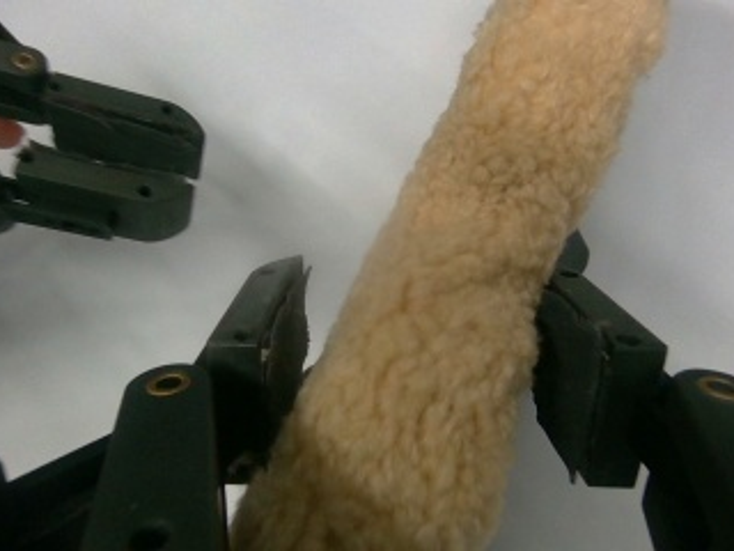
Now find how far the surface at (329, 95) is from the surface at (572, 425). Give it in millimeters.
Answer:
212 mm or so.
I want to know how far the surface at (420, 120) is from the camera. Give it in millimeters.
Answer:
Somewhere near 235 mm.
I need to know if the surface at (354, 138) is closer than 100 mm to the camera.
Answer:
no
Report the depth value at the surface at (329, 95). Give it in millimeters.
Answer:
I'd estimate 249 mm.
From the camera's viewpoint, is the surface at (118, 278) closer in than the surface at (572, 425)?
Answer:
no
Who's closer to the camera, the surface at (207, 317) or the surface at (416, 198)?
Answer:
Closer: the surface at (416, 198)
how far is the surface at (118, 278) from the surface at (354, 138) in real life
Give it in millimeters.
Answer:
Roughly 126 mm in a straight line.
